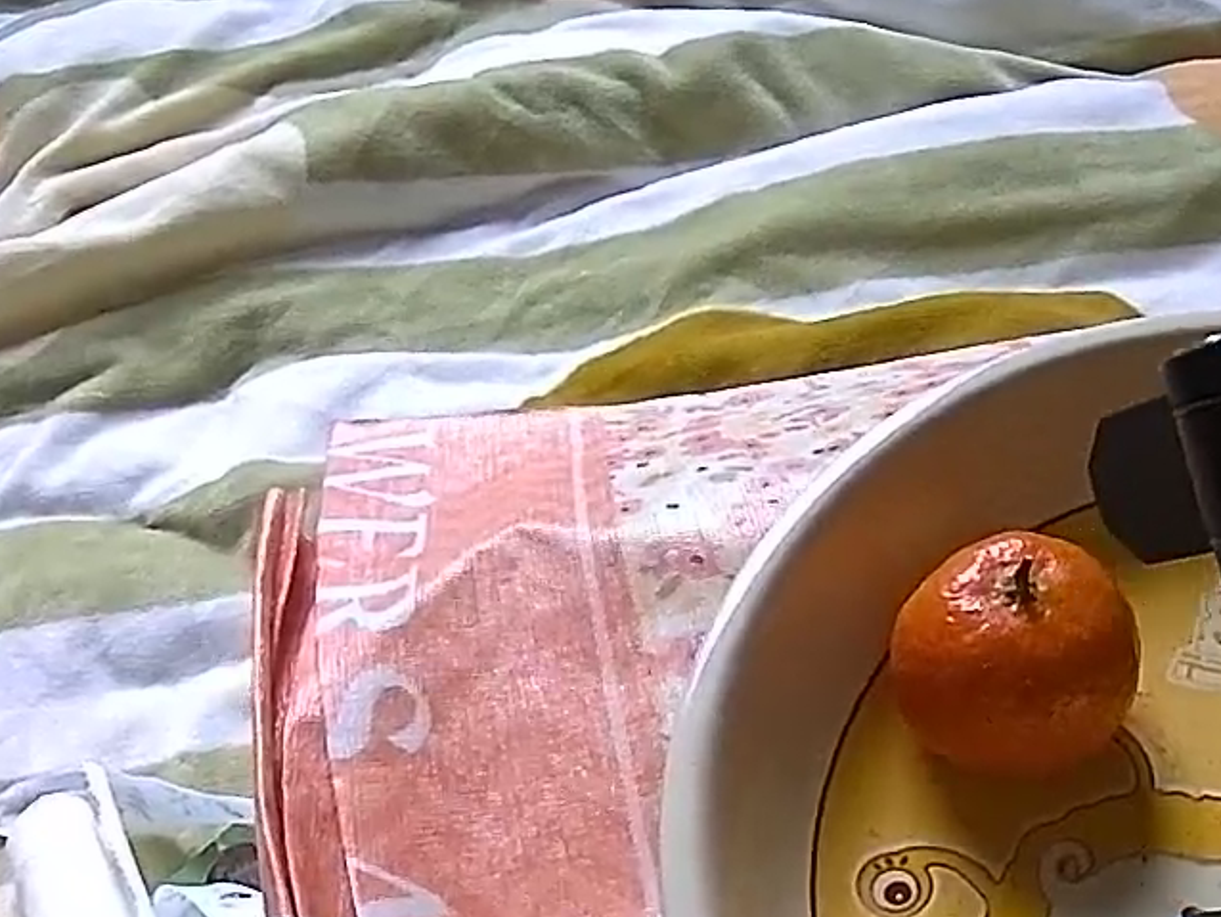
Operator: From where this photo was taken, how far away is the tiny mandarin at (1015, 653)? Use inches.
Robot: About 8.4 inches.
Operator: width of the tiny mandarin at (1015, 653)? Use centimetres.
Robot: It measures about 3.9 centimetres.
